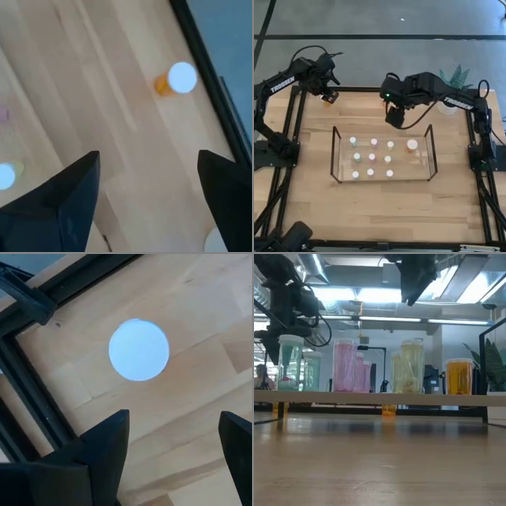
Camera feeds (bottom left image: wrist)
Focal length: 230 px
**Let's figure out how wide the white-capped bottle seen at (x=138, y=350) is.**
1.8 inches.

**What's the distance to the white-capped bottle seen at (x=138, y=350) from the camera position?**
6.6 inches.

